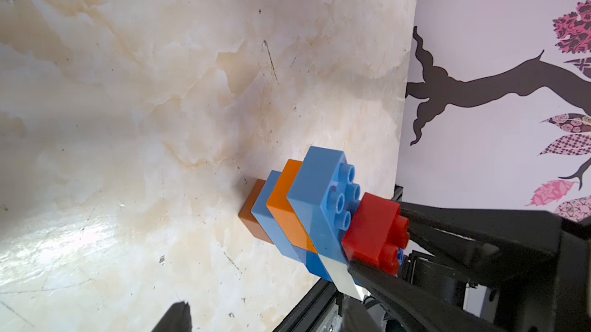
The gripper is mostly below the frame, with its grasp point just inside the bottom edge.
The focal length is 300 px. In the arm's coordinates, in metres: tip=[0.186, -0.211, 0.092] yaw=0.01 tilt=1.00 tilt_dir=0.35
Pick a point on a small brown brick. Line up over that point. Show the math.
Small brown brick: pixel (251, 212)
Where the gripper would land: (122, 249)
Error right in the image ≈ 0.075 m
Error up in the image ≈ -0.004 m
Image right, in the arm's axes = (cos(yaw), sin(yaw)) = (cos(0.01), sin(0.01)) = (1.000, 0.010)
Image up, in the arm's axes = (-sin(yaw), cos(yaw)) = (-0.010, 1.000)
Move = error right · image right + error up · image up = 0.075 · (1.000, 0.010) + (-0.004) · (-0.010, 1.000) = (0.075, -0.003) m
New position = tip + move = (0.186, -0.211) + (0.075, -0.003) = (0.261, -0.214) m
Length of the move = √(0.075² + (-0.003)²) = 0.075 m
Lined up before moving (within 0.02 m)? 0.075 ≥ 0.02, so no
